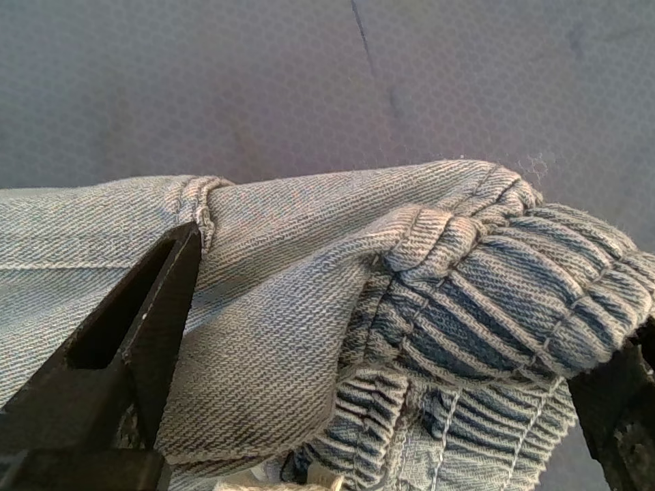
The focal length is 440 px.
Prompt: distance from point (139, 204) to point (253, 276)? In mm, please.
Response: 44

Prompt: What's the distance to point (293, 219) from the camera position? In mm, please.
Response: 126

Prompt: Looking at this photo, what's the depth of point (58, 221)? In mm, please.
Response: 138

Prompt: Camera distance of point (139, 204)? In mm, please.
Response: 136

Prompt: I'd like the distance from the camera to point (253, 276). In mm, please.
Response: 126

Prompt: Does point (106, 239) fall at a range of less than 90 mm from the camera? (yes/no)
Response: No

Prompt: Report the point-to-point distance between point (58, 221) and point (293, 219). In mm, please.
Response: 76

